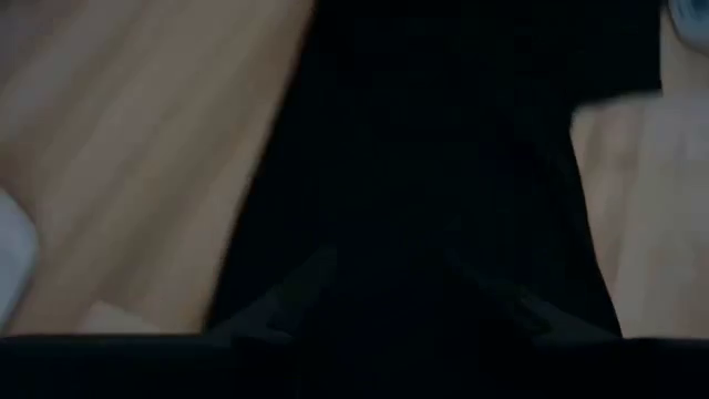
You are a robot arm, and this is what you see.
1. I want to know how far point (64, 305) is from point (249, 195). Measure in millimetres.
116 millimetres
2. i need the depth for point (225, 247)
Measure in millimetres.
221 millimetres
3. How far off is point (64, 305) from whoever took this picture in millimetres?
195 millimetres
